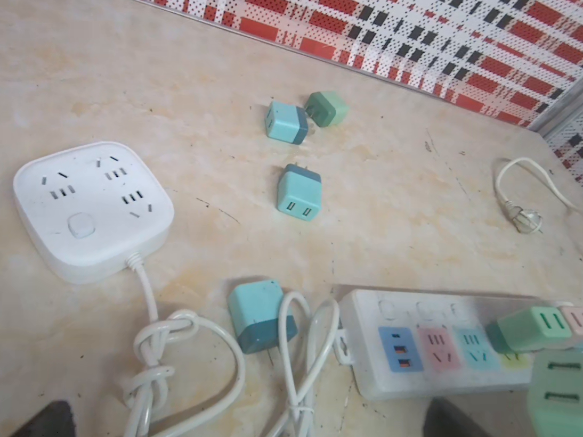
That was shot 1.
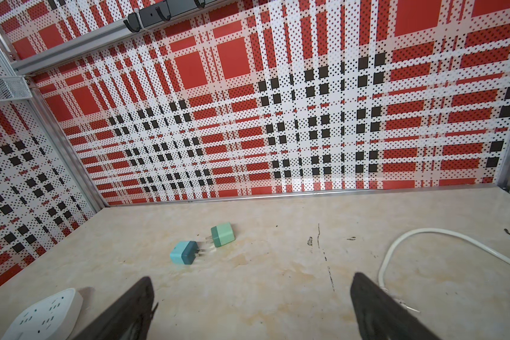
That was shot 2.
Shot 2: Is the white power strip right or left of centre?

Left.

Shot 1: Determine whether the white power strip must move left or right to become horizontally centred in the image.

Left.

